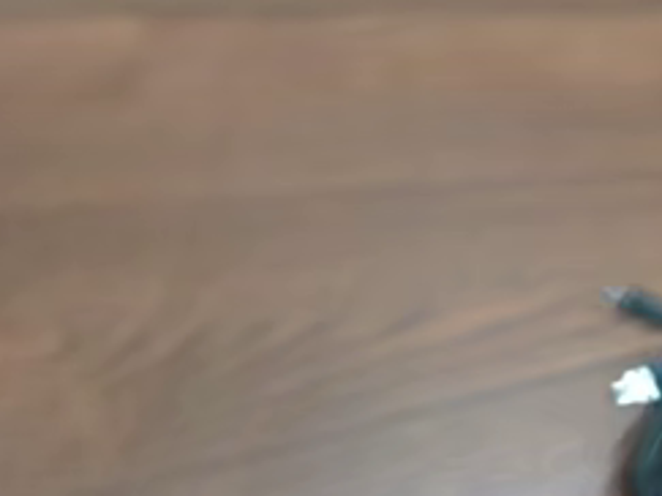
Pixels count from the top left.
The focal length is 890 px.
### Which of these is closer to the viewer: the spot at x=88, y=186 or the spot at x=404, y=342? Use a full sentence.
In the comparison between the spot at x=88, y=186 and the spot at x=404, y=342, the closer to the camera is the spot at x=404, y=342.

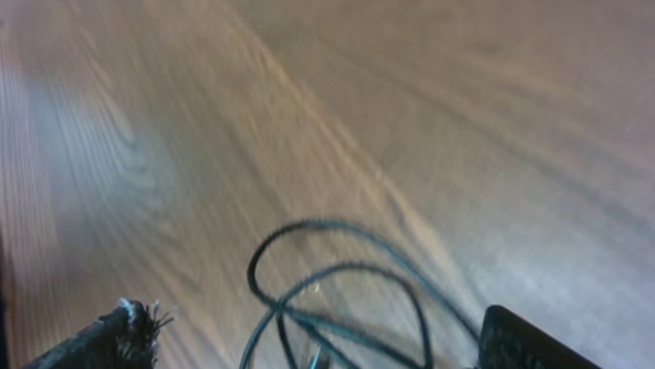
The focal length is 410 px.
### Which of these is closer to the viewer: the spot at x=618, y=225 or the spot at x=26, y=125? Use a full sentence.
In the comparison between the spot at x=618, y=225 and the spot at x=26, y=125, the closer to the camera is the spot at x=618, y=225.

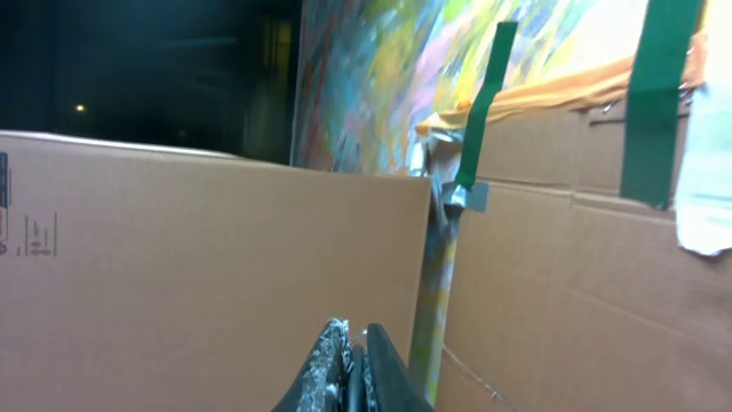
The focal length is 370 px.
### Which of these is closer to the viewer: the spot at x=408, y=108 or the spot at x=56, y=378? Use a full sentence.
In the comparison between the spot at x=408, y=108 and the spot at x=56, y=378, the closer to the camera is the spot at x=56, y=378.

